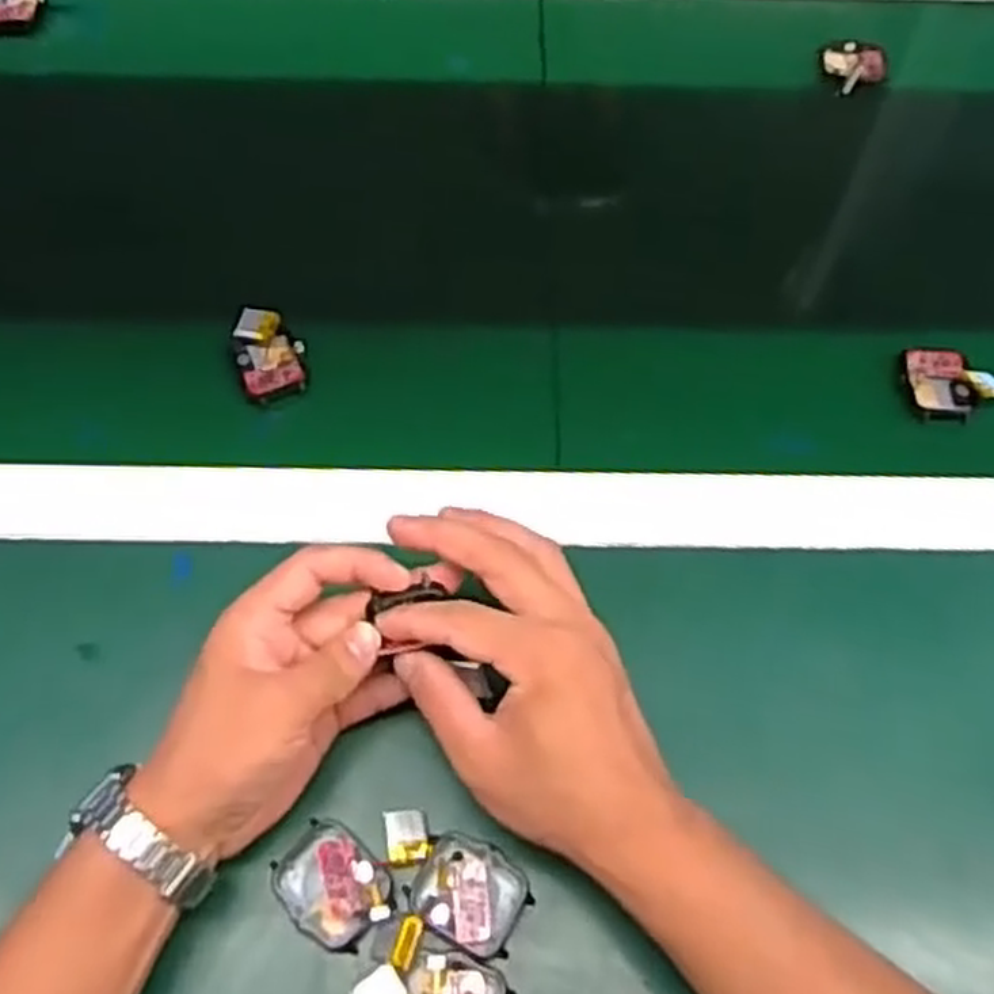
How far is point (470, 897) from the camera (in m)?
0.428
